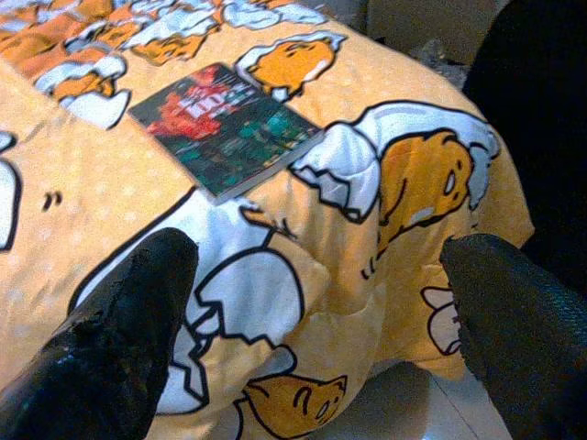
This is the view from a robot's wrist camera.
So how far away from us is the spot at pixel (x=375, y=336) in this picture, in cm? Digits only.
49.1
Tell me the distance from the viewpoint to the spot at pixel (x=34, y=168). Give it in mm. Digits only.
354
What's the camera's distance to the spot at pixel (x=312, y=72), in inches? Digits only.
18.6
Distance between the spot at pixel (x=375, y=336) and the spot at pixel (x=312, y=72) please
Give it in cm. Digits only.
34.7
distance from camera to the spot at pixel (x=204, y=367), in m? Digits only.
0.339
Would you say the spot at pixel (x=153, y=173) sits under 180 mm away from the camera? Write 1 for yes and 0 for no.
0
